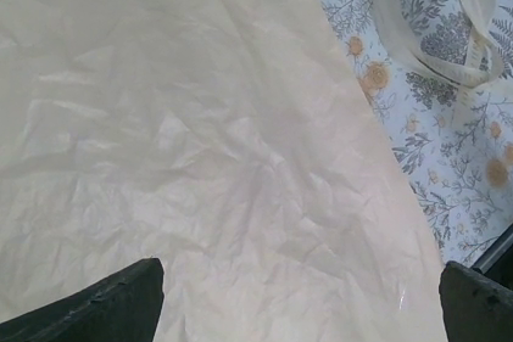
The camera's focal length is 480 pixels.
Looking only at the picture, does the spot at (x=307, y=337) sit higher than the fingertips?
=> No.
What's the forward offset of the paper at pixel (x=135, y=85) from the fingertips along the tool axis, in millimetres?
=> 240 mm or so.
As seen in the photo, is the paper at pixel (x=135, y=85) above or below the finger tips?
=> The paper at pixel (x=135, y=85) appears above the finger tips in the photo.
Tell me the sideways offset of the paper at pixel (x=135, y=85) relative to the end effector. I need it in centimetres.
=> It comes to 13.5 cm left.
